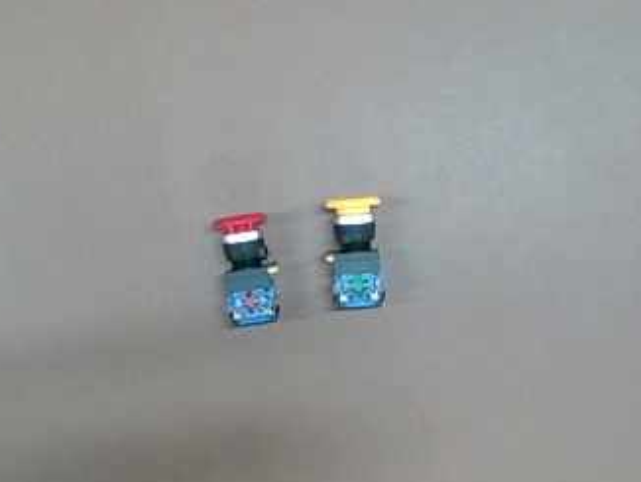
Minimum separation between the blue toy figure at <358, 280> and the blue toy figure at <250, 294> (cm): 3.6
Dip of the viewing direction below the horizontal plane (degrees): 87
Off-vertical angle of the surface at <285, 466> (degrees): 90
